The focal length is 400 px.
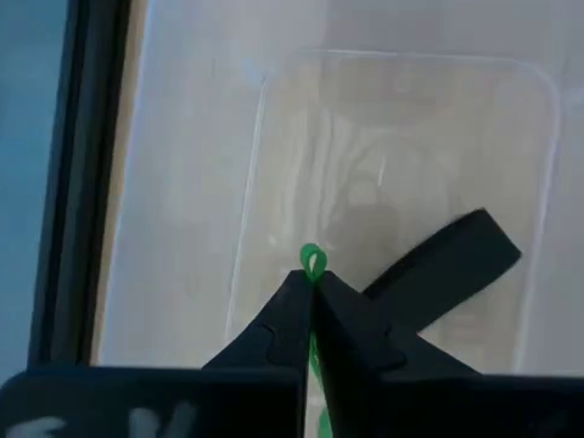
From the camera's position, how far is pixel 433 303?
0.494 feet

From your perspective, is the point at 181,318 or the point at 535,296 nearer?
the point at 535,296

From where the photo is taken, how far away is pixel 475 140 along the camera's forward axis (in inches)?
6.32

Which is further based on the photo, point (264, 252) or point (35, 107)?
point (35, 107)

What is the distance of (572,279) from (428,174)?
6.5 centimetres

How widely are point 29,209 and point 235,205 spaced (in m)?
0.110

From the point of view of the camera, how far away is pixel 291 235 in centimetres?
17.1

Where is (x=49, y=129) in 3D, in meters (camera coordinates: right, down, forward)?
(-0.122, -0.045, 0.189)

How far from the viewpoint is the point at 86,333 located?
0.186m

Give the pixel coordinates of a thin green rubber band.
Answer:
[309,258]

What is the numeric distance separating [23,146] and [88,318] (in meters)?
0.095

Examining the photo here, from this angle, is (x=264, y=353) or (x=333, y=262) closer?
(x=264, y=353)

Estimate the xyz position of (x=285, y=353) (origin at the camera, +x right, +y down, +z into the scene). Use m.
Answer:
(-0.001, 0.022, 0.063)

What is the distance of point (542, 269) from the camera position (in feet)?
0.509

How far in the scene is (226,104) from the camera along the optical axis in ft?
0.586

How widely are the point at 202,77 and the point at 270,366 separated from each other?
15.6 cm

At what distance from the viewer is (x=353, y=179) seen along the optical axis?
0.168 metres

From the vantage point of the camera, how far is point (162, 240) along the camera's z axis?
7.11 inches
